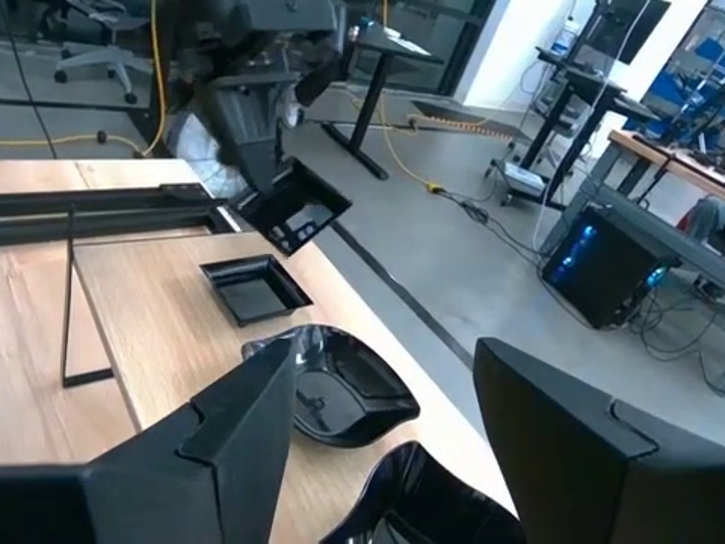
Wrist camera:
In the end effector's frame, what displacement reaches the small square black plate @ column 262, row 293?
left: 7.1 centimetres, down: 8.3 centimetres, forward: 22.9 centimetres
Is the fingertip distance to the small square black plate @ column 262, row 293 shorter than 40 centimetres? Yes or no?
yes
